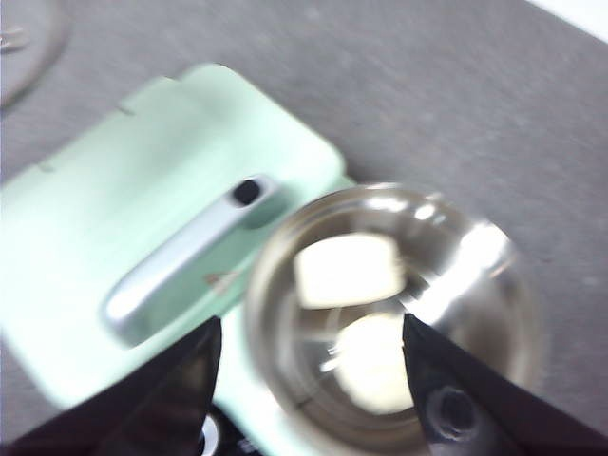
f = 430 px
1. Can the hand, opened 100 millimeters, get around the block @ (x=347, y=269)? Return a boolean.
true
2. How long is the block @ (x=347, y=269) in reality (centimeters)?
6.8
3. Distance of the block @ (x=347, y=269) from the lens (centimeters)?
24.7
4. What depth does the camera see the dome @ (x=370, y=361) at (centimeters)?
23.0
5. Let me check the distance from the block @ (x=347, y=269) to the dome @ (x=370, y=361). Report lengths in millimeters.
52
